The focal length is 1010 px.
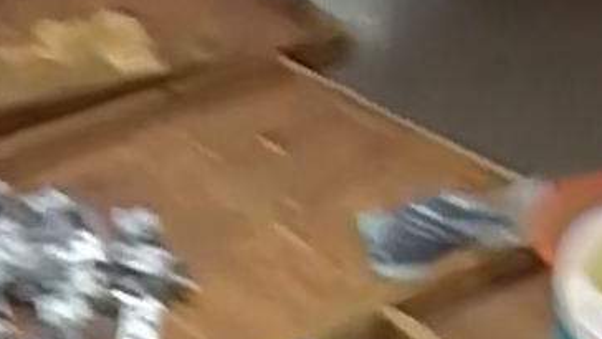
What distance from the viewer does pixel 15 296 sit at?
2.306 feet

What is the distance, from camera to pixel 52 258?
0.712m

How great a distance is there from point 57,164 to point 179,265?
18.5 centimetres

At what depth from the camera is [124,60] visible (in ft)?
3.371

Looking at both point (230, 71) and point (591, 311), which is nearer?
point (591, 311)

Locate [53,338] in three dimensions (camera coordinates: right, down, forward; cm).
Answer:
(-16.9, 11.5, 67.6)

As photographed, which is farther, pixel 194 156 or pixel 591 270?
pixel 194 156

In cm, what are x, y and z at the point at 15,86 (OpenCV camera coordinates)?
(-28.9, -8.3, 102.0)

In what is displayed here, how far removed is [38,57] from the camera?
3.210 feet

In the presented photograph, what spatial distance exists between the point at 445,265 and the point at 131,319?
8.74 inches

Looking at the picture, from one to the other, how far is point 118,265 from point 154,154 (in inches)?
6.98

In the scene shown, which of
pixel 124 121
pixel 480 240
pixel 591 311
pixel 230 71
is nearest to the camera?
pixel 591 311

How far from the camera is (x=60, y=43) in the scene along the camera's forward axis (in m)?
1.022

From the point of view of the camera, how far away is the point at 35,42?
1013 millimetres

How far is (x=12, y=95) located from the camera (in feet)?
3.361

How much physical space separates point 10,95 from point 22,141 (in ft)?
0.561

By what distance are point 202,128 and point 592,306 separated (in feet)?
1.513

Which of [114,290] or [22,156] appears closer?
[114,290]

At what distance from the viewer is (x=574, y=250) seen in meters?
0.526

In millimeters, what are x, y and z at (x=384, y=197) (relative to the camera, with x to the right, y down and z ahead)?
(70, 24, 855)

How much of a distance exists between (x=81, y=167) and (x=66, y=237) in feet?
0.446

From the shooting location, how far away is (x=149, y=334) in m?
0.638

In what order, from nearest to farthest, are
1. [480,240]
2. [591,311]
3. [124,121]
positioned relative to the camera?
[591,311], [480,240], [124,121]
